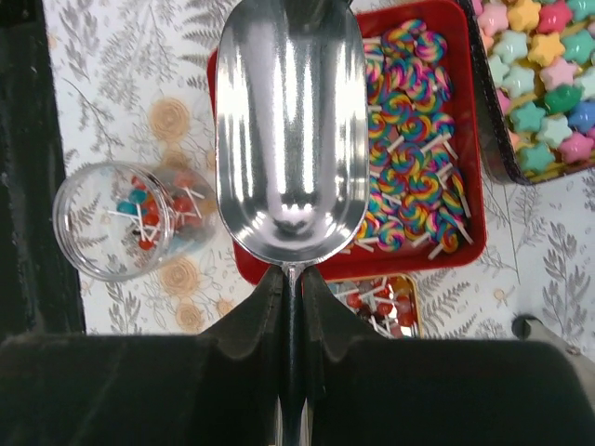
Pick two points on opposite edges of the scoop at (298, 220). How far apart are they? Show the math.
Real span ≈ 5.0 cm
Edges: (224, 222), (361, 220)
Span in pixels = √((361 - 224)² + (222 - 220)²) = 137 px
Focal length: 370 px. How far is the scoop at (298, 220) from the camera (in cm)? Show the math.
Distance = focal length · real span / span in pixels = 370 · 5.0 / 137 = 13.5 cm
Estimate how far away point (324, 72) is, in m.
0.134
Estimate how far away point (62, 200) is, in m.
0.252
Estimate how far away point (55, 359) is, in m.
0.033
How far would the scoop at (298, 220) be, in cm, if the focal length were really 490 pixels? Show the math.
Distance = focal length · real span / span in pixels = 490 · 5.0 / 137 = 17.9 cm
